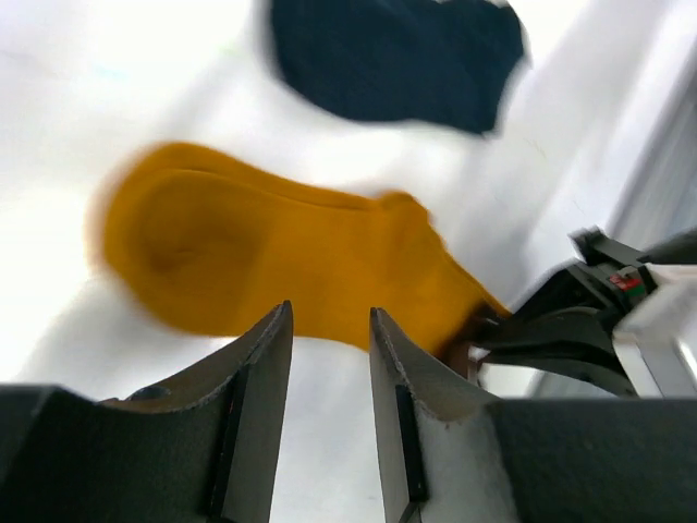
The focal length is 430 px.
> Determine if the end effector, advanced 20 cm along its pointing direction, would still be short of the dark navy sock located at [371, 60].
nope
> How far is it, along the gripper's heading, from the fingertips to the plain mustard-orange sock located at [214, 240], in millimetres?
69 mm
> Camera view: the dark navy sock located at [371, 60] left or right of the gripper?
right
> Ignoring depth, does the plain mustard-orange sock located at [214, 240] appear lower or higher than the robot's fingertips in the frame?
higher
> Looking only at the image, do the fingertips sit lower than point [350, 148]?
yep
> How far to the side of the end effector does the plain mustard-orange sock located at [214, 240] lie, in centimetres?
left: 6.5 cm
